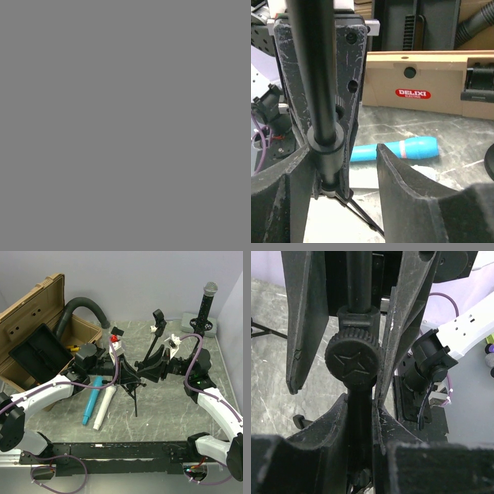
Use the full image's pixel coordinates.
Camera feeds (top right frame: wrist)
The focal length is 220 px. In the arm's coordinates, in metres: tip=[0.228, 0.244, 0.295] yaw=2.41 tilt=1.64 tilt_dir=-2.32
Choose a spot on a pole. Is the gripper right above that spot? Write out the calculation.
Pole: at (312, 76)
Spot straight below the gripper: (348, 154)
Offset right in the picture ≈ 0.016 m (as if seen from straight overhead; perspective puts the point's pixel left of the landing spot)
Offset up in the picture ≈ -0.033 m (as if seen from straight overhead; perspective puts the point's pixel above the landing spot)
Picture right, in the arm's axes = (cos(yaw), sin(yaw)) = (cos(2.41), sin(2.41)) = (-0.744, 0.668)
Picture up, in the arm's axes = (-sin(yaw), cos(yaw)) = (-0.668, -0.744)
Move = offset right × picture right + offset up × picture up = 0.016 × (-0.744, 0.668) + (-0.033) × (-0.668, -0.744) = (0.010, 0.035) m
Goal = tip + move = (0.228, 0.244) + (0.010, 0.035) = (0.238, 0.279) m
Length of the move = √(0.010² + 0.035²) = 0.036 m
Lined up (within 0.02 m)? 0.036 ≥ 0.02, so no
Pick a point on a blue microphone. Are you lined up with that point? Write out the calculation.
Blue microphone: at (404, 148)
Spot straight below the gripper: (348, 154)
Offset right in the picture ≈ 0.036 m
Offset up in the picture ≈ 0.173 m
Picture right, in the arm's axes = (cos(yaw), sin(yaw)) = (cos(2.41), sin(2.41)) = (-0.744, 0.668)
Picture up, in the arm's axes = (-sin(yaw), cos(yaw)) = (-0.668, -0.744)
Move = offset right × picture right + offset up × picture up = 0.036 × (-0.744, 0.668) + 0.173 × (-0.668, -0.744) = (-0.142, -0.105) m
Goal = tip + move = (0.228, 0.244) + (-0.142, -0.105) = (0.086, 0.139) m
Length of the move = √((-0.142)² + (-0.105)²) = 0.177 m
Lined up (within 0.02 m)? 0.177 ≥ 0.02, so no
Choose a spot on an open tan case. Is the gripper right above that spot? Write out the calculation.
Open tan case: at (450, 86)
Spot straight below the gripper: (348, 154)
Offset right in the picture ≈ 0.143 m
Offset up in the picture ≈ 0.251 m
Picture right, in the arm's axes = (cos(yaw), sin(yaw)) = (cos(2.41), sin(2.41)) = (-0.744, 0.668)
Picture up, in the arm's axes = (-sin(yaw), cos(yaw)) = (-0.668, -0.744)
Move = offset right × picture right + offset up × picture up = 0.143 × (-0.744, 0.668) + 0.251 × (-0.668, -0.744) = (-0.274, -0.091) m
Goal = tip + move = (0.228, 0.244) + (-0.274, -0.091) = (-0.046, 0.153) m
Length of the move = √((-0.274)² + (-0.091)²) = 0.289 m
Lined up (within 0.02 m)? 0.289 ≥ 0.02, so no
